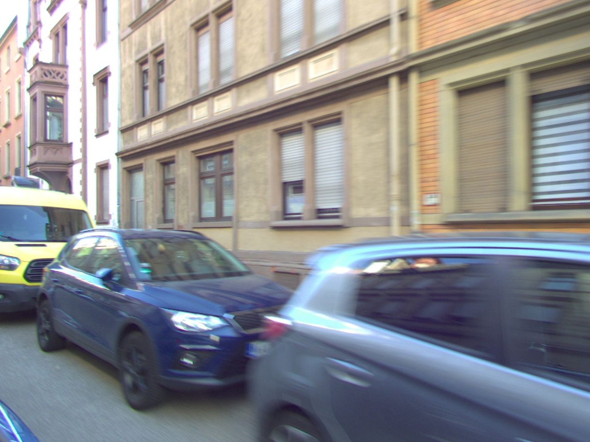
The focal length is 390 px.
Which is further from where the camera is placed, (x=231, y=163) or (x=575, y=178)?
(x=231, y=163)

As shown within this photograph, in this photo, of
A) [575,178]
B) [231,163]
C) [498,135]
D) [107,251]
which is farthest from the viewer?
[231,163]

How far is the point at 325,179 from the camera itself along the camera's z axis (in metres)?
7.83

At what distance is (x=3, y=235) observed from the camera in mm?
8080

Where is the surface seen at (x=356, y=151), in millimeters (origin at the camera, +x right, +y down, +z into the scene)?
(1121, -1212, 7052)

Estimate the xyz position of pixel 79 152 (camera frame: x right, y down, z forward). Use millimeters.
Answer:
(-8872, -2752, 16828)

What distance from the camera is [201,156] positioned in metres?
10.8

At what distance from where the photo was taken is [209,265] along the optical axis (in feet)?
14.7

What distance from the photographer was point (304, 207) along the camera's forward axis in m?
8.42

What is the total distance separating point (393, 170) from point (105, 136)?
41.3ft

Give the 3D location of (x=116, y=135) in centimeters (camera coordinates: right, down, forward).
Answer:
(-641, -299, 1461)

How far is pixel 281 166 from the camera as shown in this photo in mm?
8669

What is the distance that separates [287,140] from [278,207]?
1443 mm

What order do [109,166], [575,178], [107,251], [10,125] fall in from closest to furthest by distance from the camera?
1. [107,251]
2. [575,178]
3. [109,166]
4. [10,125]

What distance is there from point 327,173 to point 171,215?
682 cm

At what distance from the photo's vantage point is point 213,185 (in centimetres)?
1131

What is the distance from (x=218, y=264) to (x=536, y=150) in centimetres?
449

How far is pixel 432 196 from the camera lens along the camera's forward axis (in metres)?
6.05

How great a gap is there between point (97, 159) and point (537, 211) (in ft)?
50.8

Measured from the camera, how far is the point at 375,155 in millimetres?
6751

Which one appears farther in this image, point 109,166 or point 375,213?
point 109,166

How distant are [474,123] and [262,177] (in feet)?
15.3

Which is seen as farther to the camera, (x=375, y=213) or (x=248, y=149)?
(x=248, y=149)
